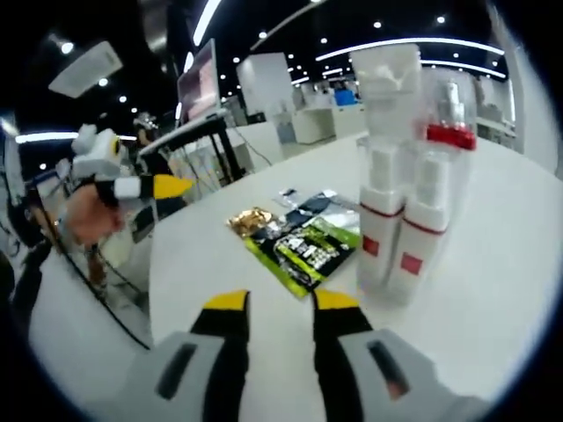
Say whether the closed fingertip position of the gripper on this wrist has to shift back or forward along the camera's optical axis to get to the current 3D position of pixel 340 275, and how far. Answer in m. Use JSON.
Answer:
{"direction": "forward", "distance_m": 0.037}

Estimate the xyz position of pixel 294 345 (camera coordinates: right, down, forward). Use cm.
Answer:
(0.9, 10.7, 11.7)

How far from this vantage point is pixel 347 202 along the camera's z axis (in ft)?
0.859

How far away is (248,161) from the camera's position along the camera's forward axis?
2010mm

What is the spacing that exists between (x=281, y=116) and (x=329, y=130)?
1174mm

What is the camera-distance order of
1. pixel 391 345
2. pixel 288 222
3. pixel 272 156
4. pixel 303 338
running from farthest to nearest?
pixel 272 156
pixel 288 222
pixel 303 338
pixel 391 345

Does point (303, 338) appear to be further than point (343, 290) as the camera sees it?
No

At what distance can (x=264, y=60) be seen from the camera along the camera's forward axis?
309.4cm

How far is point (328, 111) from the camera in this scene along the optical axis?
10.042ft

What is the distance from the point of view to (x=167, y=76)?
702 millimetres

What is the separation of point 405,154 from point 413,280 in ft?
0.268

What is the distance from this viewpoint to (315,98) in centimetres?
281.2

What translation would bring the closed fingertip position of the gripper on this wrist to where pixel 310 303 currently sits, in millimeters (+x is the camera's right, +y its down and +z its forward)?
(14, 28, 20)

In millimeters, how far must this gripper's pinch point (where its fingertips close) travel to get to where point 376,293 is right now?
76

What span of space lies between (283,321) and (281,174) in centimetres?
33.7

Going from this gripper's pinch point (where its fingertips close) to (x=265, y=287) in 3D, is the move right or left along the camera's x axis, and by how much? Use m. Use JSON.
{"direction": "left", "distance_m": 0.029}

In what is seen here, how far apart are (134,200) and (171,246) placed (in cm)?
13.2

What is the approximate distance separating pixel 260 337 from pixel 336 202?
0.682 feet

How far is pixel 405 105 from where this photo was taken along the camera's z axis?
3.53 inches

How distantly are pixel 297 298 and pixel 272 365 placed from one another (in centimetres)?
6.8

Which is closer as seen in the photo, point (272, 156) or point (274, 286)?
point (274, 286)

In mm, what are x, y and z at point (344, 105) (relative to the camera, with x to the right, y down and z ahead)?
(973, -1648, 2440)

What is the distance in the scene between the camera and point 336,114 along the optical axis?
249.1 cm

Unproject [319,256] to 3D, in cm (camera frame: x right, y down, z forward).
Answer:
(4.0, 4.9, 18.8)

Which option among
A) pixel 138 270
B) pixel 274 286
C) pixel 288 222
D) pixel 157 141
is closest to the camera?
pixel 274 286

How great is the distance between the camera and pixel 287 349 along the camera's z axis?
0.115m

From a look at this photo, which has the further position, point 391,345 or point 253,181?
point 253,181
